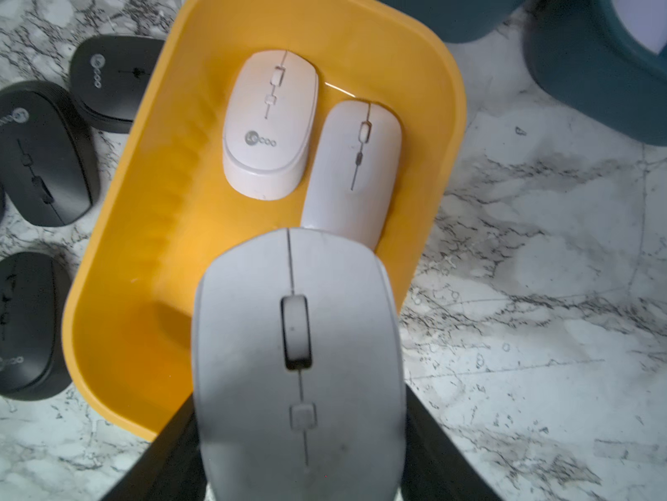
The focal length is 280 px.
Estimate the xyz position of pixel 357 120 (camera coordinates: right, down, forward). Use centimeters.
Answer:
(1.5, -8.3, 19.3)

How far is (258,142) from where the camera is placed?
179 millimetres

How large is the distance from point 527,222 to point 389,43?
163mm

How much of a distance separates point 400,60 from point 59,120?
0.225 m

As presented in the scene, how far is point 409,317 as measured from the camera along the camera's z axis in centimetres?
22.2

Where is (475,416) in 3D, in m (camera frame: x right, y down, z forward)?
(0.106, 0.116, 0.225)

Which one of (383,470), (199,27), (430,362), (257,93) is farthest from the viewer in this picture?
(430,362)

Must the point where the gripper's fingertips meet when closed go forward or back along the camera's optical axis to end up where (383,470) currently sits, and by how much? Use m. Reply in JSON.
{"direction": "back", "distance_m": 0.023}

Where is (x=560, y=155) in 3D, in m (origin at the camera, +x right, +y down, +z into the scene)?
(0.174, -0.069, 0.233)

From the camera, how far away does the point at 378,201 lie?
19.3 cm

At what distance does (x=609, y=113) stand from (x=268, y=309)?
0.274 m

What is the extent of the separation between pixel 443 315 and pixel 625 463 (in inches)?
6.70

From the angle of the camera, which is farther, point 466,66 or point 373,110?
point 466,66

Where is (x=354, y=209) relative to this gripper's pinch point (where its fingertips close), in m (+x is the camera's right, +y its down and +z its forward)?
(0.022, -0.075, 0.095)

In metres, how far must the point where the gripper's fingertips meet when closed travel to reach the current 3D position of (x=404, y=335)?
0.140

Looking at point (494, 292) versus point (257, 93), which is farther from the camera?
point (494, 292)

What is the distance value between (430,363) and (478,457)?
75mm

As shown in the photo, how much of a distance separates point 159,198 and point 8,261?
0.402 feet

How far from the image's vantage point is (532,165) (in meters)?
0.231

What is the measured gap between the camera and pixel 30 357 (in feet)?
0.543

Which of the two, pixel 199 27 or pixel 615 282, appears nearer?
pixel 199 27

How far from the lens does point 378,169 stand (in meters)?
0.192

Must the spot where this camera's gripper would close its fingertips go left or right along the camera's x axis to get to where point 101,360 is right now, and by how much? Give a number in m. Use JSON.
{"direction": "left", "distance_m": 0.124}

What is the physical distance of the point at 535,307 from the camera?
230 mm

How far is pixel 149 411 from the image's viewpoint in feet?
0.499

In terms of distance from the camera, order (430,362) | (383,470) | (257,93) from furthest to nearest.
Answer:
1. (430,362)
2. (257,93)
3. (383,470)

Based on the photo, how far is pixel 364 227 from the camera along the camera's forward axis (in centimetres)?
19.2
